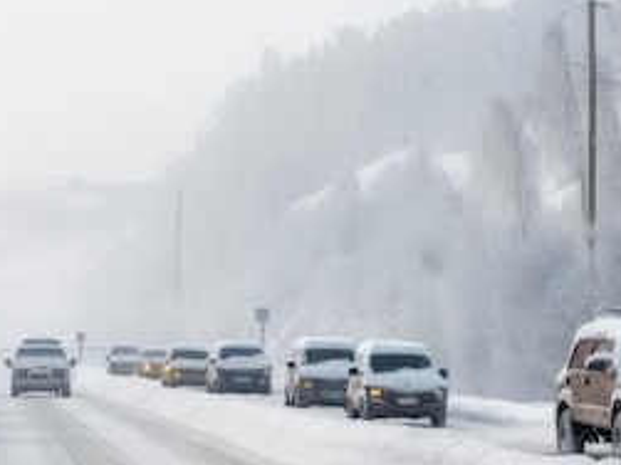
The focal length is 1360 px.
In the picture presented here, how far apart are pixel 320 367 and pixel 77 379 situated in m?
42.9

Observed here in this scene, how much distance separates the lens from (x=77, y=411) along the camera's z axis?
133 feet

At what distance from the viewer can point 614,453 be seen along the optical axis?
19.6m

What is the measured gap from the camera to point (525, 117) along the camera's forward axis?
2717 inches

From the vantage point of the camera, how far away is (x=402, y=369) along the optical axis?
31606 millimetres

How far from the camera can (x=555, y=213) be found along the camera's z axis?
2513 inches

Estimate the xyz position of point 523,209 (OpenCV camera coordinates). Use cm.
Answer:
(1086, -120, 6921)

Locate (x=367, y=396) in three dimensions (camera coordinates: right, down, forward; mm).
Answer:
(1292, 3732, 30831)

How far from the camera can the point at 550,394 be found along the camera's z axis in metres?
48.9

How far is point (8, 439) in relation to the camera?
2832cm

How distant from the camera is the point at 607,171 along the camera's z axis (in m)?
62.8

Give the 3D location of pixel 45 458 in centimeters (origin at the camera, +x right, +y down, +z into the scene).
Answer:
(-447, 382, 2296)

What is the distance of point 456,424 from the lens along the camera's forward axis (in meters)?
31.9
